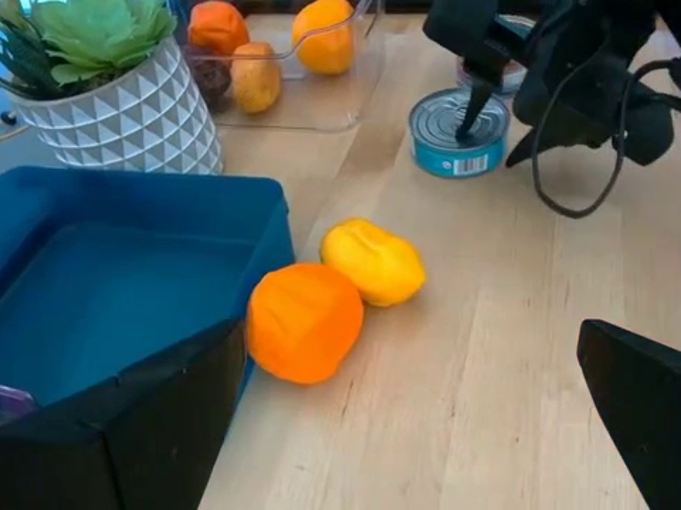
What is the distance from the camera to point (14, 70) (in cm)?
35.9

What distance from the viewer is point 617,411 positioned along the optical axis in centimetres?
8.8

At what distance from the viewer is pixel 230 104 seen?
0.498 metres

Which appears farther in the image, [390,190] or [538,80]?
[390,190]

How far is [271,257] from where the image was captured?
32.8 cm

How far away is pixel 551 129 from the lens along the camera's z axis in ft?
0.989

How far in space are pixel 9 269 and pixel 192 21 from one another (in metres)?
0.322

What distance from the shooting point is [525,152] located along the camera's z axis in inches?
14.64

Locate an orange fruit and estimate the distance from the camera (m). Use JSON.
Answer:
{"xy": [305, 325], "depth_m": 0.275}

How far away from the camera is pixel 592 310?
301 mm

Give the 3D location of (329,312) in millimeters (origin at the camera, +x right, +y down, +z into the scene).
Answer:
(-6, 35, 284)

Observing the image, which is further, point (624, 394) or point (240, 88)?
point (240, 88)

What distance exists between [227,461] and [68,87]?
1.013 ft

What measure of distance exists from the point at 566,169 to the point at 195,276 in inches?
12.82

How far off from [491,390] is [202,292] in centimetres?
22.3

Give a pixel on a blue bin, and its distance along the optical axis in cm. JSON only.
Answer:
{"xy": [77, 298], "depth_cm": 37.6}

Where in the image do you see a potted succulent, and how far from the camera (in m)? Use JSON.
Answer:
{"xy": [105, 71], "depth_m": 0.365}

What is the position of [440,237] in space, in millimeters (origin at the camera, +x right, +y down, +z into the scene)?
(79, -14, 360)

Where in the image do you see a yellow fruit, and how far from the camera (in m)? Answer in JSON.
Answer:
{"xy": [375, 262], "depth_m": 0.312}

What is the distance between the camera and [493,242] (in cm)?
35.0
